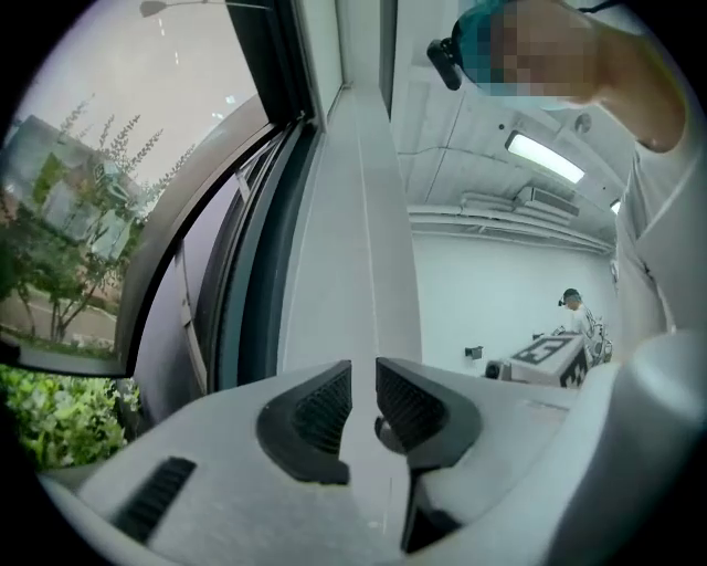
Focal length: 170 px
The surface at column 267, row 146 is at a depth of 329 mm.
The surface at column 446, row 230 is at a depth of 1863 mm.
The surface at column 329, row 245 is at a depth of 300 mm.
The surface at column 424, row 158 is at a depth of 1334 mm.
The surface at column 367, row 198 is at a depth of 328 mm.
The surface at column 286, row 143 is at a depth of 296 mm.
